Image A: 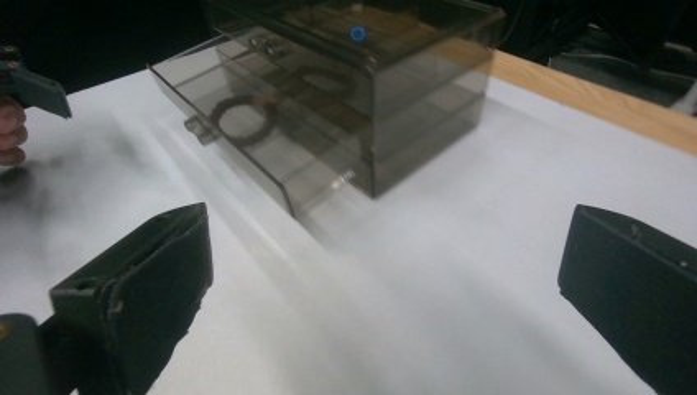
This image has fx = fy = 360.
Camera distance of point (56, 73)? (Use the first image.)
476 mm.
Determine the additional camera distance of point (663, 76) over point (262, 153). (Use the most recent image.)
1247 mm.
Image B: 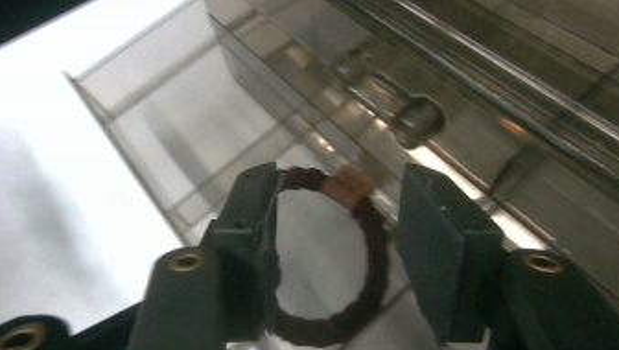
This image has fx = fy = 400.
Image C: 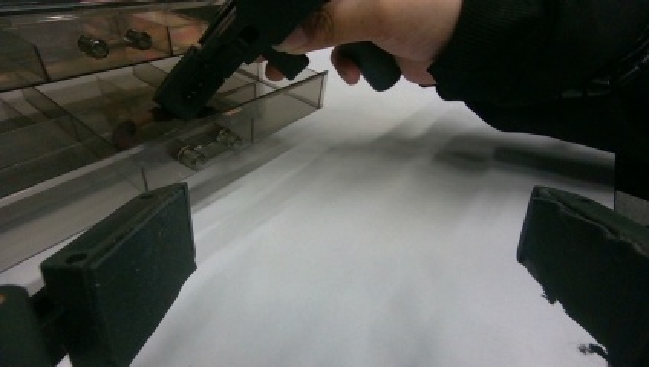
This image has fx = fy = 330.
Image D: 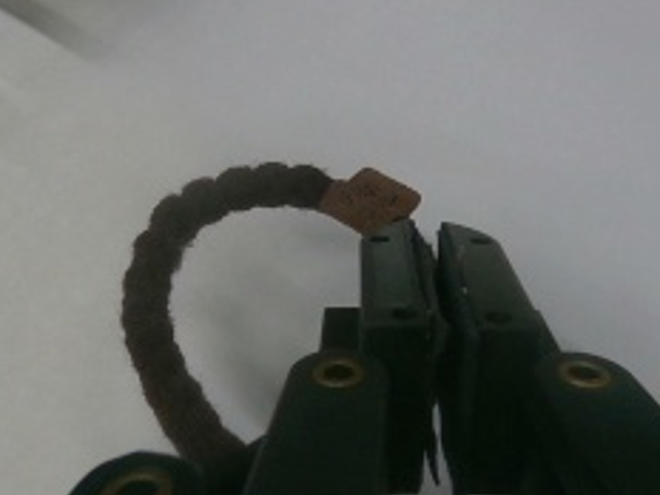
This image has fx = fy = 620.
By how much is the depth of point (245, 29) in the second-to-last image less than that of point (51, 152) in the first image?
176 mm.
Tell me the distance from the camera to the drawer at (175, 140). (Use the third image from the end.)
215 mm.
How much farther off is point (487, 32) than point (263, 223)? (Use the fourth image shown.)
32 mm.
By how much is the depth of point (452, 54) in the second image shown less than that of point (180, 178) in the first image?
215 mm.
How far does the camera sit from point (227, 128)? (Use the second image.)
216 mm.
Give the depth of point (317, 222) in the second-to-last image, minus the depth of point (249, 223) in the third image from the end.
132 mm.
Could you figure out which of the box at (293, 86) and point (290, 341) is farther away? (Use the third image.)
The box at (293, 86).
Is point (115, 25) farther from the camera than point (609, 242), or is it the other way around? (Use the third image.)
Point (115, 25).
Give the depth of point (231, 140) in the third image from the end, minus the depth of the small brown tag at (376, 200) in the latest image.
98 mm.
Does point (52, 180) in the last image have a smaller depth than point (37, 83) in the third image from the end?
Yes.
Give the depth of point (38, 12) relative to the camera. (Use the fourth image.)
225 mm.
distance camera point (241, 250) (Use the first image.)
249 mm.
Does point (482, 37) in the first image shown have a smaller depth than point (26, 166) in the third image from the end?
No.
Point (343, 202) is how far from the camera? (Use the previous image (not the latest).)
227 mm.
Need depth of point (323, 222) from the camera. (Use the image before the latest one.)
210 mm.
